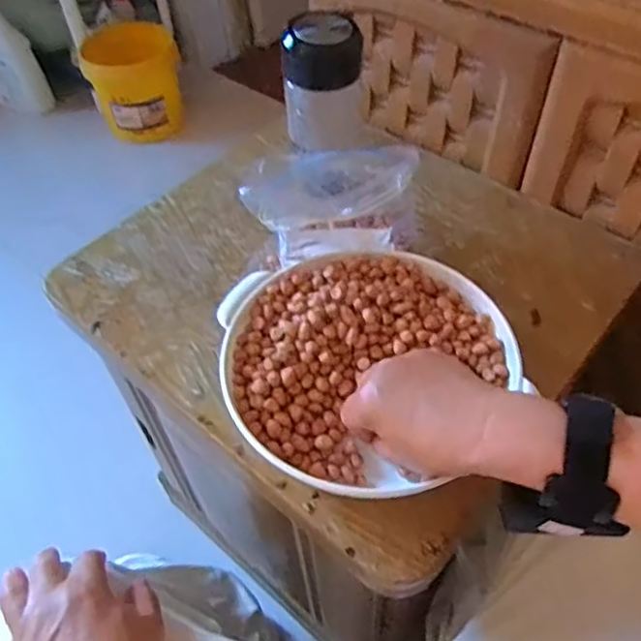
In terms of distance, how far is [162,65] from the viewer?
1672mm

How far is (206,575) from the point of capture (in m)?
0.75

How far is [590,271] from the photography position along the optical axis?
555 mm

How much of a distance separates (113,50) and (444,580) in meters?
1.49

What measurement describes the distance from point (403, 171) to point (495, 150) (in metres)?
0.19

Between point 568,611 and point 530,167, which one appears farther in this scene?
point 530,167

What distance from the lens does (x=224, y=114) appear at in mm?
2017

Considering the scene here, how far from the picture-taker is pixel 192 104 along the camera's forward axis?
1.98 meters

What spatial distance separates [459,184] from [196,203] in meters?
0.28

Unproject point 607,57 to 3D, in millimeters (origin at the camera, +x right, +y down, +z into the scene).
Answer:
(232, -213, 496)

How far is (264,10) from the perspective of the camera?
75.44 inches

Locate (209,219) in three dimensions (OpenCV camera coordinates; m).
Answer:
(-0.113, -0.104, 0.627)

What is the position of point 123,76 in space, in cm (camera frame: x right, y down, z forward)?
(-52.0, -64.2, 161.4)

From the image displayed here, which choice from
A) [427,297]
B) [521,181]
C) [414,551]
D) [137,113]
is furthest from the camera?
[137,113]

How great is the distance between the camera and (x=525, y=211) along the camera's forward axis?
61.1 centimetres

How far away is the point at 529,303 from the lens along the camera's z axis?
0.54 metres

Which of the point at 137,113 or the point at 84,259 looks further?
the point at 137,113

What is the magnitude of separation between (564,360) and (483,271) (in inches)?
4.40

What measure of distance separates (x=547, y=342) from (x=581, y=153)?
189mm

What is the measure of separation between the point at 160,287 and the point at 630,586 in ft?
1.47

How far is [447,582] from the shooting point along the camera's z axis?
0.71m

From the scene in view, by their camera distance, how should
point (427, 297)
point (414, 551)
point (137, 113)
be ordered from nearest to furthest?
point (414, 551)
point (427, 297)
point (137, 113)
